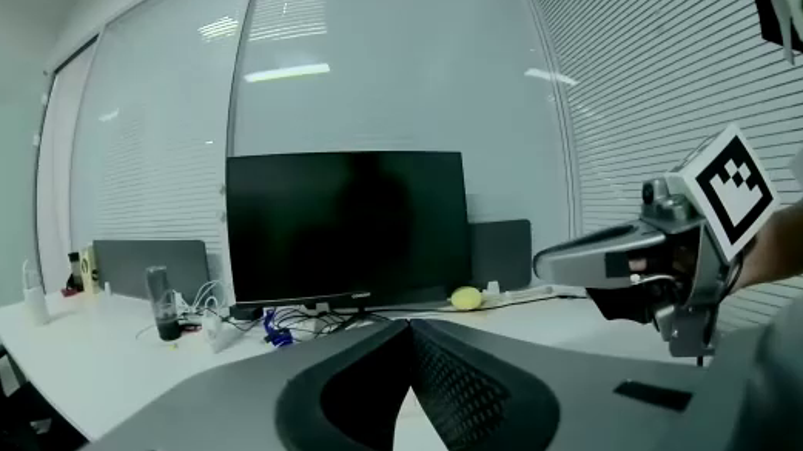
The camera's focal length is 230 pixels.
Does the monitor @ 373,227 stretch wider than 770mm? Nope.
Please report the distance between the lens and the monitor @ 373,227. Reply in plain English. From the viewpoint of this photo, the monitor @ 373,227 is 580mm away.
